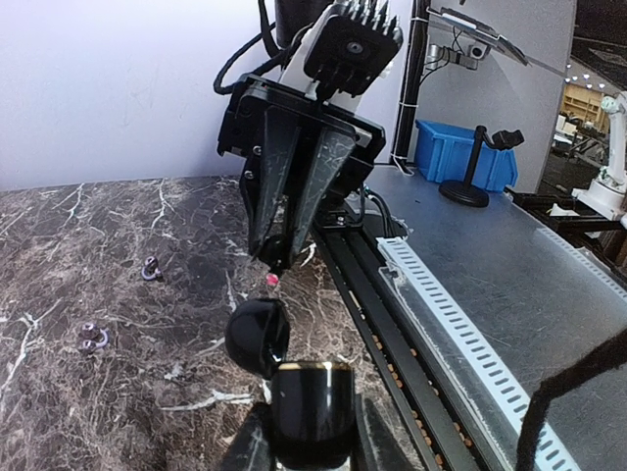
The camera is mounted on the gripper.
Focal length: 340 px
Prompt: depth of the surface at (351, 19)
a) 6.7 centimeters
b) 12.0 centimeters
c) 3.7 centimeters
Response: b)

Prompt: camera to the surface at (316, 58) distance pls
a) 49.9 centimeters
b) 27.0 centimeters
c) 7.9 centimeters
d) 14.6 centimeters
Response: d)

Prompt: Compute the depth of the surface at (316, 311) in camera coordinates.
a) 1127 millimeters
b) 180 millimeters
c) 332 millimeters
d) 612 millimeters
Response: c)

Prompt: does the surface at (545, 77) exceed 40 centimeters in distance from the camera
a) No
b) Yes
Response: b)

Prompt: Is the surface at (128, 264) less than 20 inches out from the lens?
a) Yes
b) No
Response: a)

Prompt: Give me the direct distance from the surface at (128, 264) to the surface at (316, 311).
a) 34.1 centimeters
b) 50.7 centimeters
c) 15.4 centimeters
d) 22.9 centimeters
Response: d)

